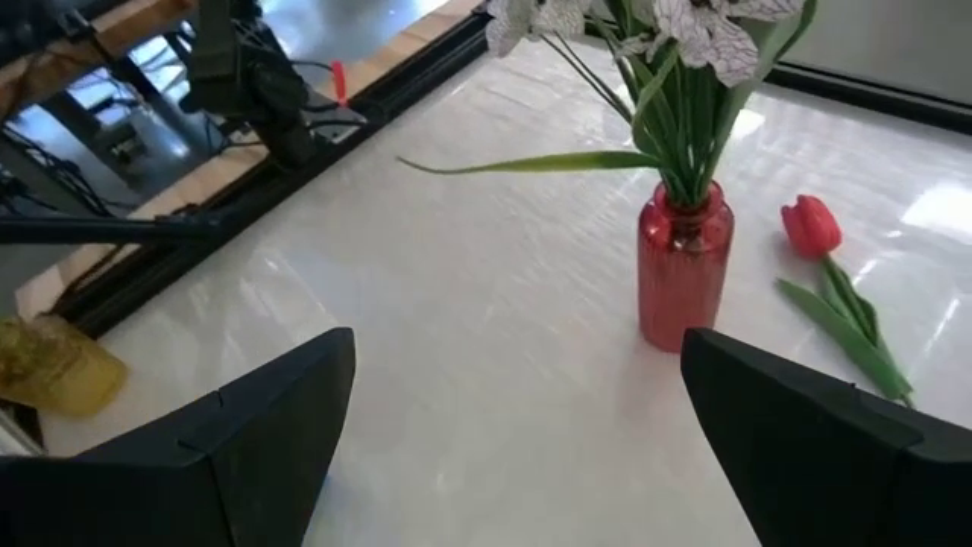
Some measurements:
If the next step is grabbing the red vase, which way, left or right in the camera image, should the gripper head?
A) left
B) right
B
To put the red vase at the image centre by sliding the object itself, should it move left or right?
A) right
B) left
B
